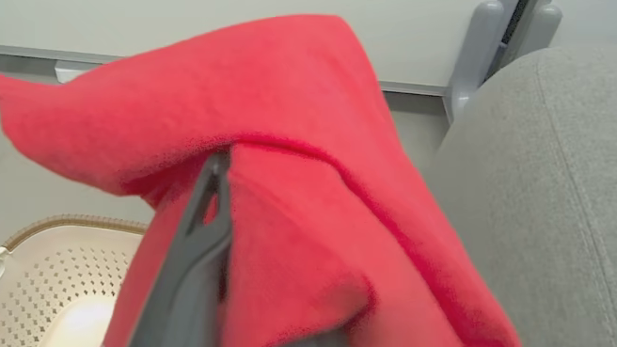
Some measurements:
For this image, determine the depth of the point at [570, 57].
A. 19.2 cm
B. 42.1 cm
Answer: B
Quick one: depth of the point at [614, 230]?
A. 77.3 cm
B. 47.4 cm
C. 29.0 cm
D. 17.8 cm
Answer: C
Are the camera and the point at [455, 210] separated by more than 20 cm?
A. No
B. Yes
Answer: B
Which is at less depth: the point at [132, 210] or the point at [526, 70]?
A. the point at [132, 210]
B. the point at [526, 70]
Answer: B
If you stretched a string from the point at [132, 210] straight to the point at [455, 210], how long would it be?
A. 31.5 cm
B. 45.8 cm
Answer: B
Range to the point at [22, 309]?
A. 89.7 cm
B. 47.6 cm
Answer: B
